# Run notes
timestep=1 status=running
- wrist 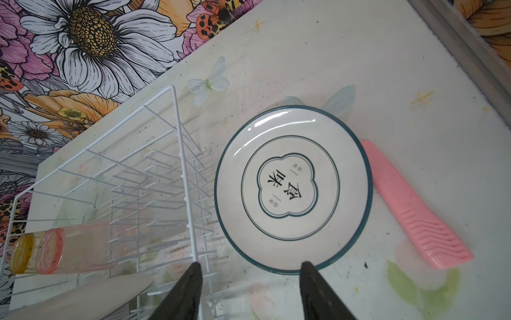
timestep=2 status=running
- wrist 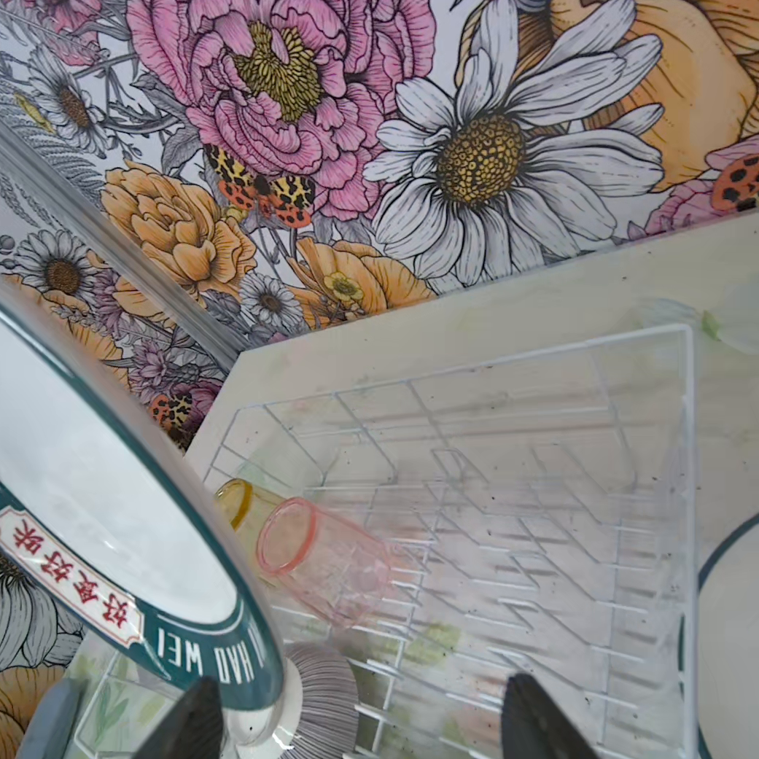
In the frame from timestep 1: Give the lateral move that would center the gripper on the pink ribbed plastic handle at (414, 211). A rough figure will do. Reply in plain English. For the pink ribbed plastic handle at (414, 211): 17 cm to the right.
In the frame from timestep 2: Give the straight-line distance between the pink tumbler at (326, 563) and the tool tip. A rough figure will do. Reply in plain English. Something like 29 cm.
